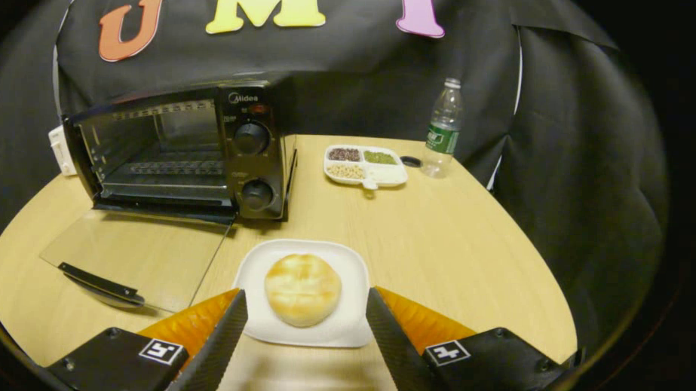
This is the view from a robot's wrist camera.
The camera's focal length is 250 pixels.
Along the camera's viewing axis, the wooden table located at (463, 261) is 30.5 cm out.
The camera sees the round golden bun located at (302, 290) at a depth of 18.9 cm.
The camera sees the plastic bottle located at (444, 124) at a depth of 42.9 cm.
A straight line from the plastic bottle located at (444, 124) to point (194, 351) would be 50.1 cm long.
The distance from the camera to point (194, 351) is 6.4 cm.
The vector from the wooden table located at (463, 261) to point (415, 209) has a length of 13.3 cm.
